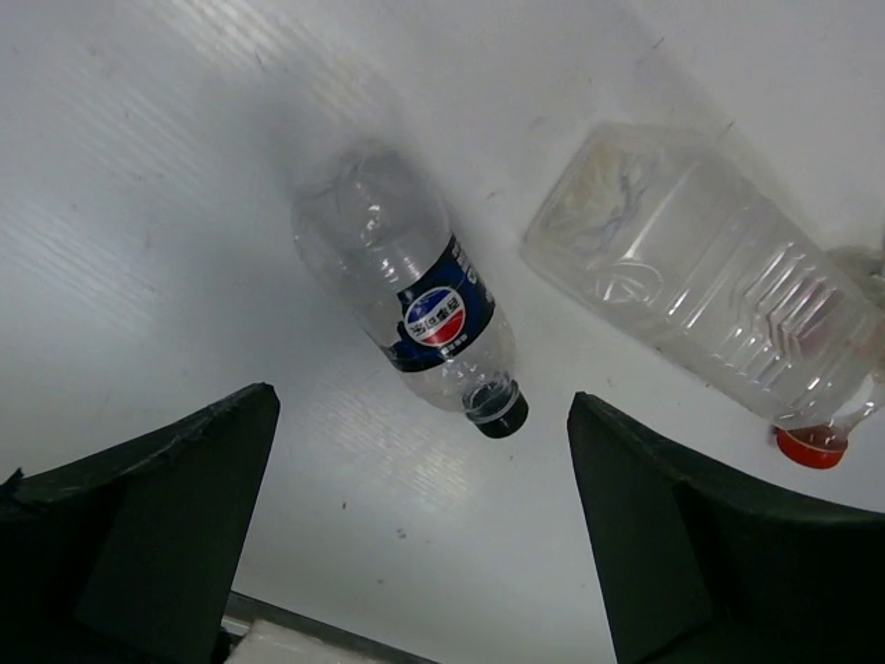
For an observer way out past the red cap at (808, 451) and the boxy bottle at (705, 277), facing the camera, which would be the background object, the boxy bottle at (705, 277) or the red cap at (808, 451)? The boxy bottle.
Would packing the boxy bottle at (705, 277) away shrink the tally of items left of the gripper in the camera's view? No.
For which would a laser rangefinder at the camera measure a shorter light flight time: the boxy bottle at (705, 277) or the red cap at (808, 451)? The boxy bottle.
